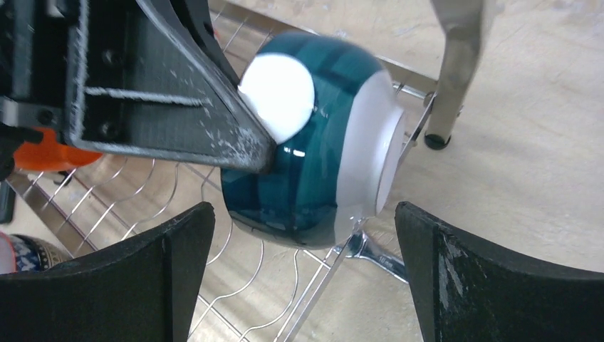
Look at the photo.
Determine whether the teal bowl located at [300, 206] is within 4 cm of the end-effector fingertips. Yes.
